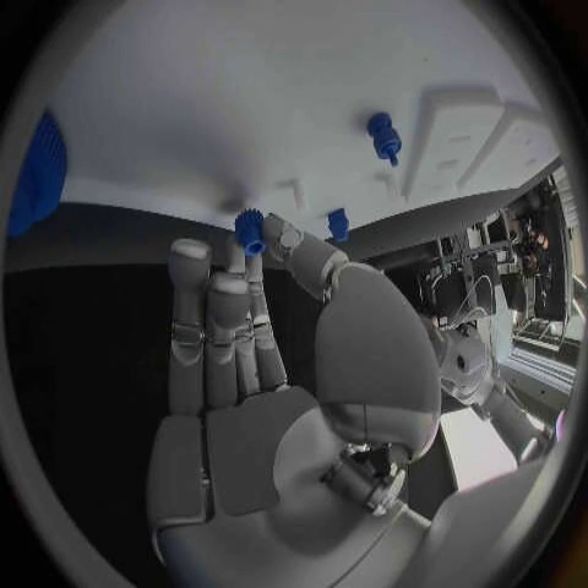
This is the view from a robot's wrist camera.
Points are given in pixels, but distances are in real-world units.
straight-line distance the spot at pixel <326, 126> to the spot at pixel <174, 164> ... 7.7cm.
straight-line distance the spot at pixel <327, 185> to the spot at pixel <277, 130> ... 6.2cm.
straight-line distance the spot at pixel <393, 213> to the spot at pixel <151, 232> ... 27.9cm.
